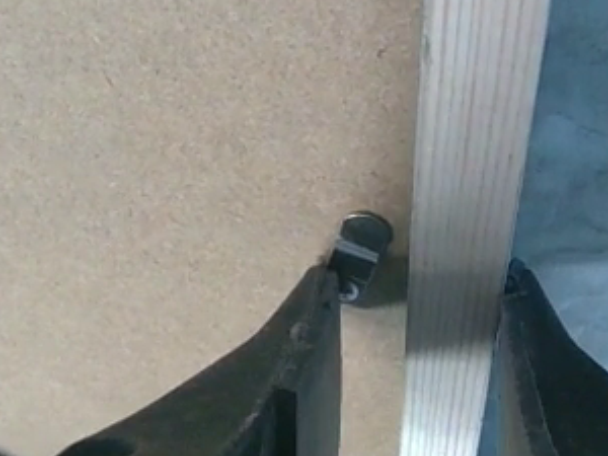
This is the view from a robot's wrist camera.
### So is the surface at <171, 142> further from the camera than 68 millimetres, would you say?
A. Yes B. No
A. Yes

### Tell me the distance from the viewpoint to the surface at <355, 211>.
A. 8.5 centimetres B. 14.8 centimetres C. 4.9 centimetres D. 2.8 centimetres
B. 14.8 centimetres

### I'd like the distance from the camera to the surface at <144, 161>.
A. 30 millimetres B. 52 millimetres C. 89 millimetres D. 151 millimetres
D. 151 millimetres

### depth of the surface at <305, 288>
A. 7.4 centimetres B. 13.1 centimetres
B. 13.1 centimetres

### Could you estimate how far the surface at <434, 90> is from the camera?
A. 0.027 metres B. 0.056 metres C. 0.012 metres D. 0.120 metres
D. 0.120 metres

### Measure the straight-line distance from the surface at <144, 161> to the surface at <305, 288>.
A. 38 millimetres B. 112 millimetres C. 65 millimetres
A. 38 millimetres

